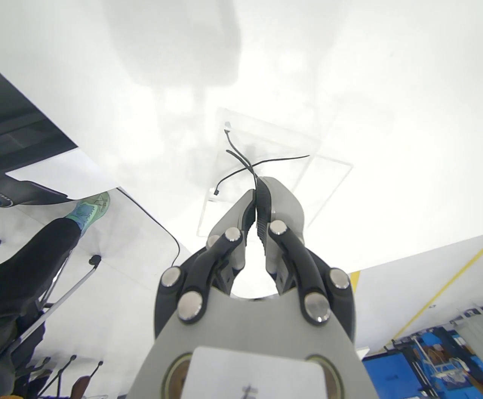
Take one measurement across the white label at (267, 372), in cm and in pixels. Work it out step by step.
True size ≈ 3.4 cm
Opposite edges: (188, 372), (323, 372)
Size in pixels = 323 - 188 = 135 px
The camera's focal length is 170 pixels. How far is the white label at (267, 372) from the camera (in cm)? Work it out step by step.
Distance from the camera = focal length × true size / size in pixels = 170 × 3.4 / 135 = 4.3 cm
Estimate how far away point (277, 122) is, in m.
0.137
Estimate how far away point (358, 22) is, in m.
0.106
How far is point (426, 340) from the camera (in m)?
3.560
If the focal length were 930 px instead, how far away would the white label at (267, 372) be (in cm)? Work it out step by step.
Distance from the camera = focal length × true size / size in pixels = 930 × 3.4 / 135 = 23.4 cm
